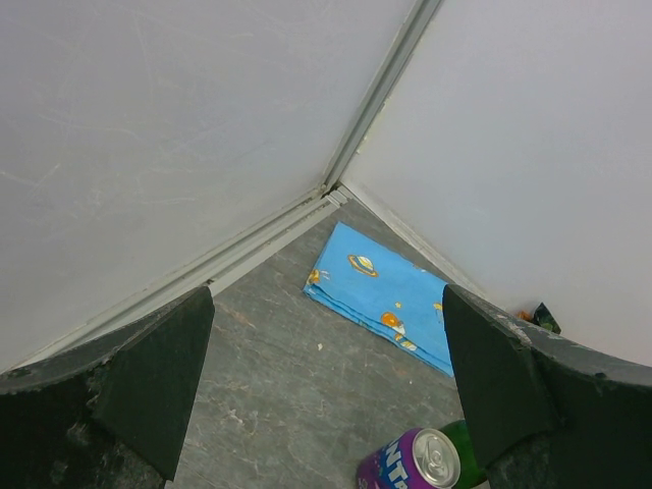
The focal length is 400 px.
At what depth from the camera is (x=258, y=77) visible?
424 mm

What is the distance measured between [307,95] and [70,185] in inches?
12.54

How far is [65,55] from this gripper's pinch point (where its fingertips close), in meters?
0.239

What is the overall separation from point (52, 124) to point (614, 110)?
2.138ft

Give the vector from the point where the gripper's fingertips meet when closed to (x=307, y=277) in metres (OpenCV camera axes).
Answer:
(-0.036, 0.033, 0.465)

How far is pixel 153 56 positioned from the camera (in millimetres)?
301

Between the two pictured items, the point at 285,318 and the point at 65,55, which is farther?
the point at 285,318

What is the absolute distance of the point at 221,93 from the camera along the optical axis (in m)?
0.392

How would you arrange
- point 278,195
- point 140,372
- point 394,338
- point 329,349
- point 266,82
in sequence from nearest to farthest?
point 140,372, point 266,82, point 329,349, point 394,338, point 278,195

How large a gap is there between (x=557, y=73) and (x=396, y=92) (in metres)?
0.255

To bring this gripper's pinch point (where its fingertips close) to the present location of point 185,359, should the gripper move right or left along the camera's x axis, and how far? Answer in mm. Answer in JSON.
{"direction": "left", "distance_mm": 43}

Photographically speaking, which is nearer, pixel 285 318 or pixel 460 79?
pixel 285 318

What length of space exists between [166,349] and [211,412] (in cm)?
36.7

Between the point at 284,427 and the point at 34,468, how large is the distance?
1.400ft

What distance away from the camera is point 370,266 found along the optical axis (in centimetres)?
67.8

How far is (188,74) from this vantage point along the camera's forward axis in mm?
342

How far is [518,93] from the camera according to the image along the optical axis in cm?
60.0

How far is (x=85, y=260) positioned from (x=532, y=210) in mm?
638

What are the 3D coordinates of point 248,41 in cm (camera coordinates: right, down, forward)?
(-7.9, -19.1, 37.2)

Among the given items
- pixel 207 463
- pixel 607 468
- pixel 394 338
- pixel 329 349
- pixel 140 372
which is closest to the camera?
pixel 607 468

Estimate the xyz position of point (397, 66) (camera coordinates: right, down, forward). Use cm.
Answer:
(11.1, -30.0, 67.0)

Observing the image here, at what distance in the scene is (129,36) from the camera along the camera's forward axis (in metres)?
0.274

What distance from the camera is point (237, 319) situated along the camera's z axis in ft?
1.697

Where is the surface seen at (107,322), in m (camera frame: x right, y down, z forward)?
(-0.273, 0.096, 0.479)

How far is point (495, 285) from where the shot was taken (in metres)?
0.743

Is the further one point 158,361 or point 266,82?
point 266,82

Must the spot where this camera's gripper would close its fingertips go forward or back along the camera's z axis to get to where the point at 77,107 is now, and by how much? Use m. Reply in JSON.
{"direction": "forward", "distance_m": 0.130}
